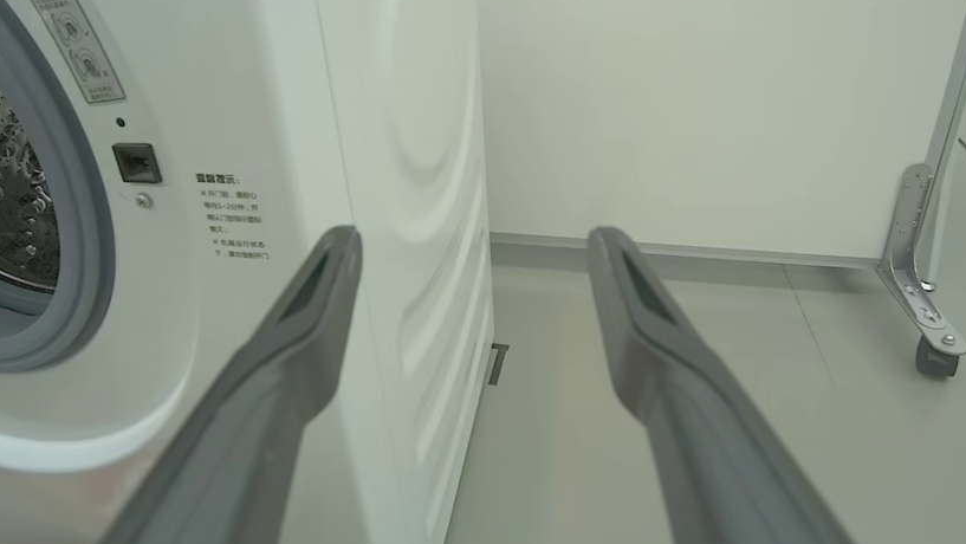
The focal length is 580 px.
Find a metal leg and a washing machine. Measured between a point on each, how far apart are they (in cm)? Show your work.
Metal leg: at (942, 347), depth ≈ 72.5 cm
Washing machine: at (86, 12), depth ≈ 26.8 cm
Gap across the image ≈ 84.6 cm
Depth gap = 72.5 − 26.8 = 45.7 cm
Straight-line distance = √(gap across the image² + depth gap²) = √(84.6² + 45.7²) = 96.2 cm
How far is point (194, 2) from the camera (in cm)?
23.7
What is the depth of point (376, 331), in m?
0.38
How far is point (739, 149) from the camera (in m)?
0.84
